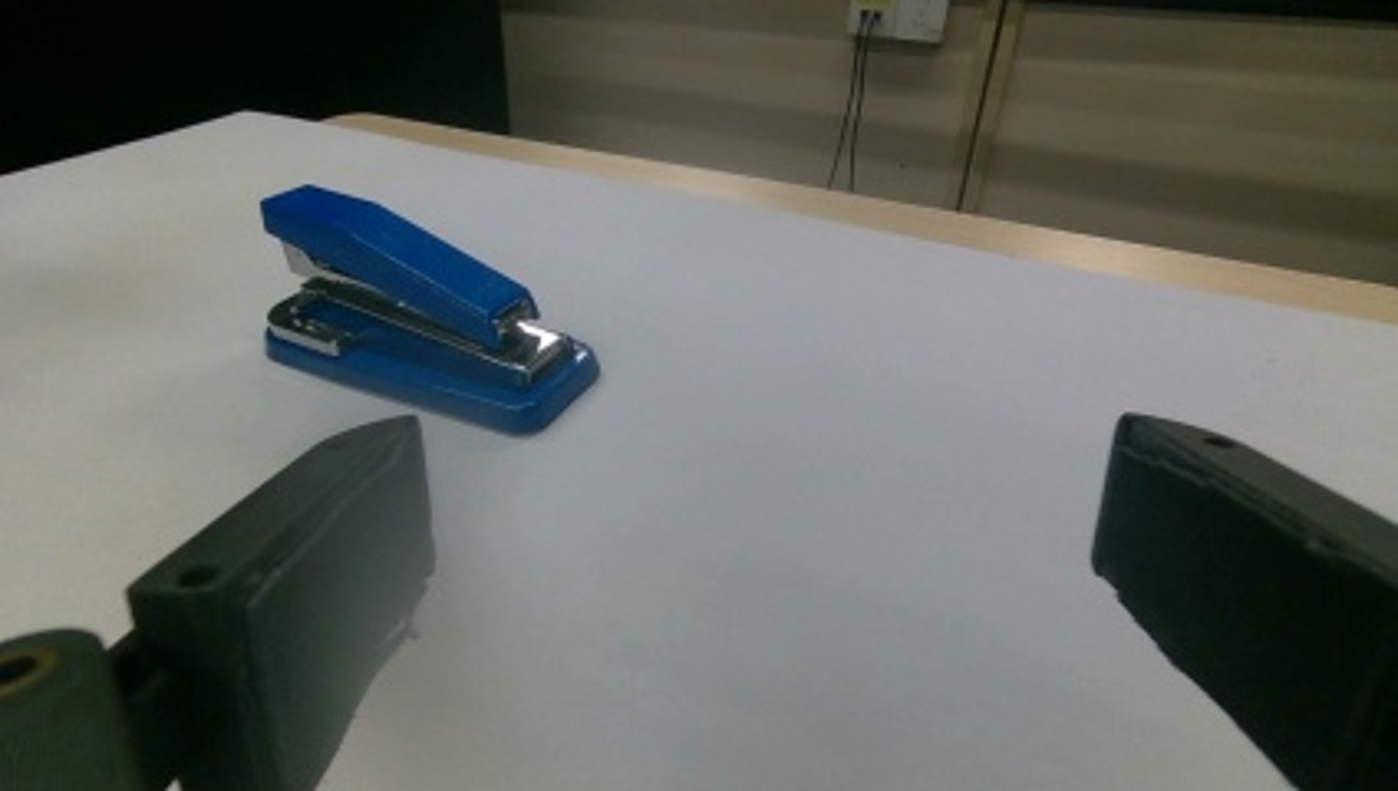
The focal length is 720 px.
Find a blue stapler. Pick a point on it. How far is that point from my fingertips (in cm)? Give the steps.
Where the fingertips would meet: at (754, 436), depth ≈ 11.2 cm
Blue stapler: at (403, 321), depth ≈ 26.1 cm
Forward = object depth - fingertip depth = 26.1 - 11.2 = 14.9 cm
Right of the fingertips ≈ -11.6 cm
Down from the fingertips ≈ -3.3 cm
Distance = √(forward² + right² + down²) = √(14.9² + (-11.6)² + (-3.3)²) = 19.2 cm
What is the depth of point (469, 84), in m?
1.235
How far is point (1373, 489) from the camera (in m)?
0.220
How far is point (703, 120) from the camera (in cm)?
151.9
